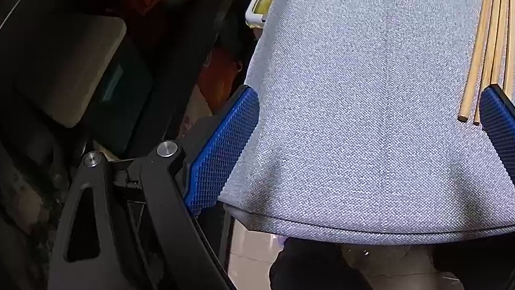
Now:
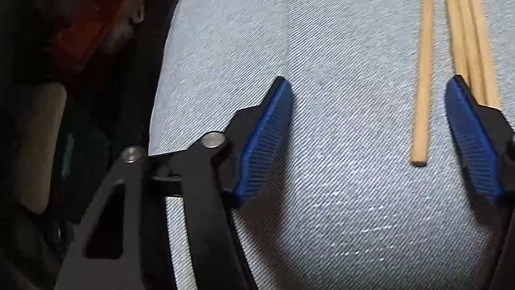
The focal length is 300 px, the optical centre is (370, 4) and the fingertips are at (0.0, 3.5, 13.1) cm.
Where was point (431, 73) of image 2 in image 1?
[476, 68]
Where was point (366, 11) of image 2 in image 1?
[440, 20]
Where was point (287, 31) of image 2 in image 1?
[386, 20]
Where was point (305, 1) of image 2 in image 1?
[399, 3]
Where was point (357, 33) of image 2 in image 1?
[432, 32]
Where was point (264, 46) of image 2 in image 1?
[369, 26]
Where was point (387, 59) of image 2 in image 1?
[450, 53]
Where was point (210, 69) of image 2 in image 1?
[327, 34]
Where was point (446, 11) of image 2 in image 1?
[492, 33]
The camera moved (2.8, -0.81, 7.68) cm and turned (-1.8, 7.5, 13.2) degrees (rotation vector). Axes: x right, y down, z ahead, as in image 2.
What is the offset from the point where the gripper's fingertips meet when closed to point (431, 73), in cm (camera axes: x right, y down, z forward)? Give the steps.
Same point in image 1: (476, 68)
Lens distortion: small
Without the rotation = (476, 68) rotated by (1.8, -7.5, -13.2) degrees = (444, 36)
Disparity in y = 36 - 73 = -37 px
Pixels from centre = 36 - 4 = 32 px
Depth = (focal length * move down - pixels from centre * move ahead) / disparity = (300 * (-0.81) - 32 * 7.68) / (-37) = (-243 - 245.76) / (-37) = -488.76 / (-37) = 13.2 cm
Right of the camera = (x - centre x) * depth / focal length = (431 - 370) * 13.2 / 300 = 2.7 cm
Down from the camera = (y - centre y) * depth / focal length = (73 - 4) * 13.2 / 300 = 3.0 cm
Offset = (right, down, depth) - fingertips = (2.7, 3.0, 13.2) - (0.0, 3.5, 13.1) = (2.7, -0.5, 0.1) cm
Would the fingertips close on that exact spot? maybe
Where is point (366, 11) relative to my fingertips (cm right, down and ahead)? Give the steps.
Same point in image 1: (440, 20)
Lens distortion: small
Without the rotation = (440, 20) rotated by (1.8, -7.5, -13.2) degrees = (401, -1)
Disparity in x = 401 - 366 = 35 px
Pixels from centre = 401 - 370 = 31 px
Depth = (focal length * move right - pixels from centre * move ahead) / disparity = (300 * 2.8 - 31 * 7.68) / 35 = (840 - 238.08) / 35 = 601.92 / 35 = 17.2 cm
Right of the camera = (x - centre x) * depth / focal length = (366 - 370) * 17.2 / 300 = -0.2 cm
Down from the camera = (y - centre y) * depth / focal length = (11 - 4) * 17.2 / 300 = 0.4 cm
Offset = (right, down, depth) - fingertips = (-0.2, 0.4, 17.2) - (0.0, 3.5, 13.1) = (-0.2, -3.1, 4.1) cm
Would the fingertips close on that exact spot? no
